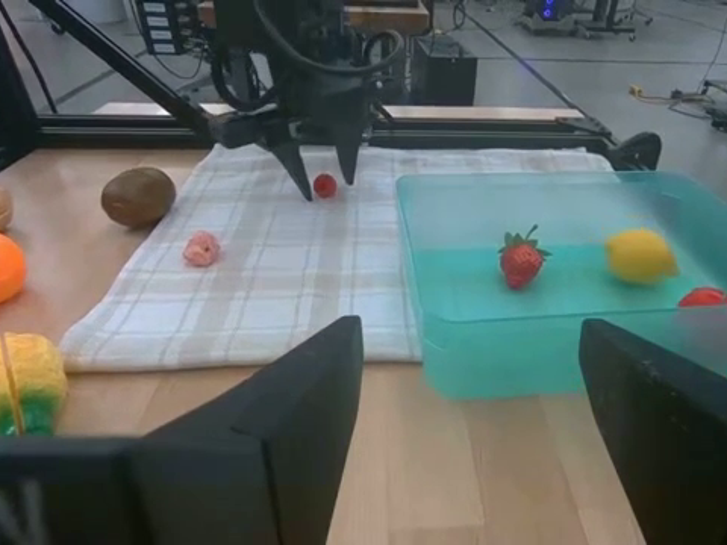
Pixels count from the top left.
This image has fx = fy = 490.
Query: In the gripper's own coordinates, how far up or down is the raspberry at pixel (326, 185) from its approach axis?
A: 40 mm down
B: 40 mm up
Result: A
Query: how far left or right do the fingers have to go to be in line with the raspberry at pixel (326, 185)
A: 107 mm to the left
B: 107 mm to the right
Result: A
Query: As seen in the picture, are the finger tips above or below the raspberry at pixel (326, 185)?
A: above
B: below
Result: B
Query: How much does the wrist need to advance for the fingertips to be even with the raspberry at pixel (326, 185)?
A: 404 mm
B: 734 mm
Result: A
